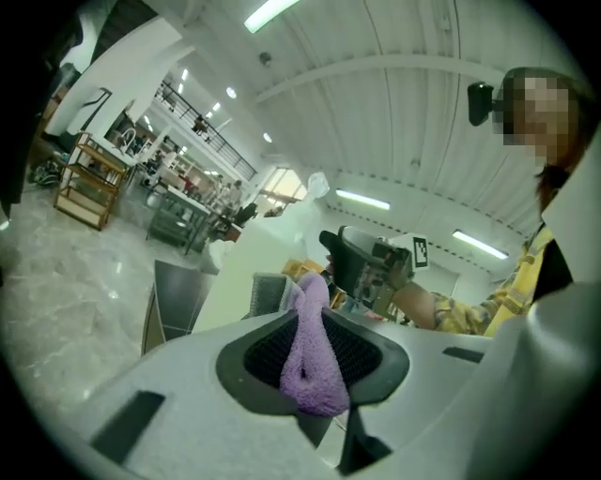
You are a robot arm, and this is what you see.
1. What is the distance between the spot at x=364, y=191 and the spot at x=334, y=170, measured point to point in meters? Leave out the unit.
0.9
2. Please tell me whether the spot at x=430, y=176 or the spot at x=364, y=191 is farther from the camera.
spot at x=364, y=191
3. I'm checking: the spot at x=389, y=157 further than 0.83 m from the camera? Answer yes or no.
yes
